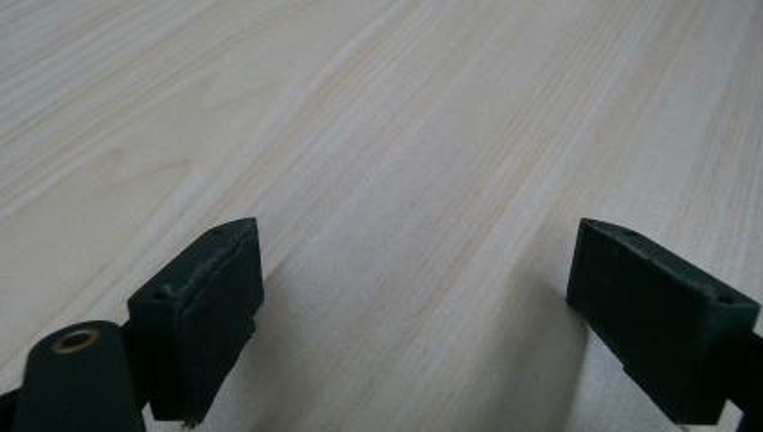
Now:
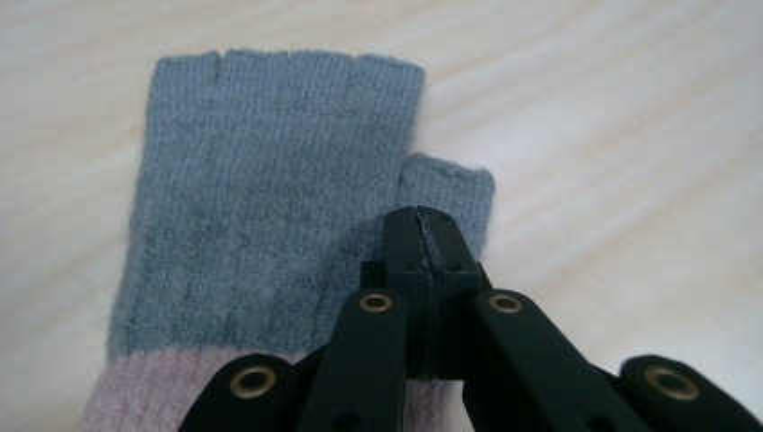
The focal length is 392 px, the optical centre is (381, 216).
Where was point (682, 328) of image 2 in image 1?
[264, 37]
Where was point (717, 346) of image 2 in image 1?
[288, 39]
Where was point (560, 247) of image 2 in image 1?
[172, 20]
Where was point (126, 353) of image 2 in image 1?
out of view
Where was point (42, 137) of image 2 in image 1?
out of view
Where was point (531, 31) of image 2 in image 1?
out of view
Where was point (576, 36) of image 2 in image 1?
out of view
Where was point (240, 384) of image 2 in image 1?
on the gripper
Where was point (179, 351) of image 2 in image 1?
out of view
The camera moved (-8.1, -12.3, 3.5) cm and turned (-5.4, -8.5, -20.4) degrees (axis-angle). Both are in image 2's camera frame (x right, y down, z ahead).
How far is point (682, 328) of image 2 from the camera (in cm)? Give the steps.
Same point in image 1: (264, 37)
Lens distortion: small
Corrected for the turn = (264, 37) rotated by (5.4, 8.5, 20.4) degrees = (397, -26)
Disparity in y = -26 - 328 = -354 px
Pixels from centre = -26 - 216 = -242 px
Depth = (focal length * move down - pixels from centre * move ahead) / disparity = (392 * (-12.3) - (-242) * 3.5) / (-354) = (-4821.6 - (-847)) / (-354) = -3974.6 / (-354) = 11.2 cm
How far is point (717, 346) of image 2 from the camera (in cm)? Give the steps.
Same point in image 1: (288, 39)
Lens distortion: small
Corrected for the turn = (288, 39) rotated by (5.4, 8.5, 20.4) degrees = (420, -17)
Disparity in y = -17 - 346 = -363 px
Pixels from centre = -17 - 216 = -233 px
Depth = (focal length * move down - pixels from centre * move ahead) / disparity = (392 * (-12.3) - (-233) * 3.5) / (-363) = (-4821.6 - (-815.5)) / (-363) = -4006.1 / (-363) = 11.0 cm
